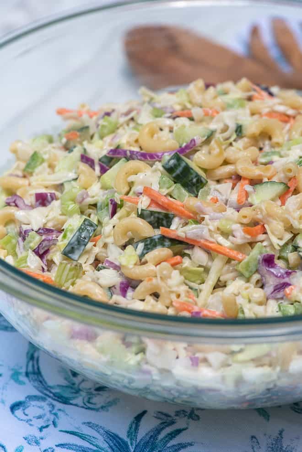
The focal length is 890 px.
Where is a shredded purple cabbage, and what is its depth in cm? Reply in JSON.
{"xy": [153, 155], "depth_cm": 59.3}
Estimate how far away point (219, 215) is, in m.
0.545
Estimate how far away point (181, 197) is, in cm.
56.9
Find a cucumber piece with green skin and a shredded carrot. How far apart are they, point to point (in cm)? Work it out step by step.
Cucumber piece with green skin: at (157, 244), depth ≈ 54.5 cm
Shredded carrot: at (204, 245), depth ≈ 53.4 cm
Offset in the image plane ≈ 2.8 cm
Depth offset = 54.5 − 53.4 = 1.1 cm
Distance = √(offset in the image plane² + depth offset²) = √(2.8² + 1.1²) = 3.0 cm
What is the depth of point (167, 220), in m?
0.559
